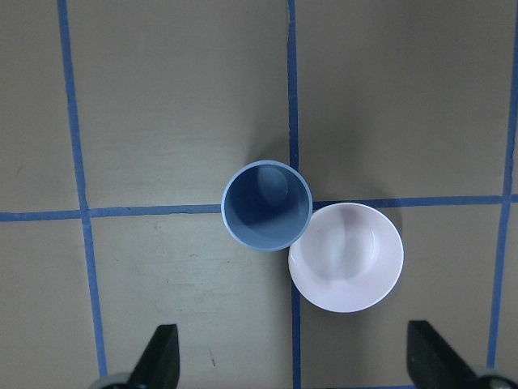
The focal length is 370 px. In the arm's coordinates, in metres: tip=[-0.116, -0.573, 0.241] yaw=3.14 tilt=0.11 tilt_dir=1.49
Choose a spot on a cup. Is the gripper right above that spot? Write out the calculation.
Cup: pixel (267, 203)
Spot straight below the gripper: (274, 202)
Error right in the picture: about -0.008 m
Error up in the picture: about 0.000 m
Picture right, in the arm's axes = (cos(yaw), sin(yaw)) = (cos(3.14), sin(3.14)) = (-1.000, 0.002)
Picture up, in the arm's axes = (-sin(yaw), cos(yaw)) = (-0.002, -1.000)
Move = error right * picture right + error up * picture up = -0.008 * (-1.000, 0.002) + 0.000 * (-0.002, -1.000) = (0.008, 0.000) m
Goal = tip + move = (-0.116, -0.573) + (0.008, 0.000) = (-0.108, -0.573) m
Length of the move = sqrt(0.008^2 + 0.000^2) = 0.008 m
Lined up (within 0.02 m)? 0.008 < 0.02, so yes
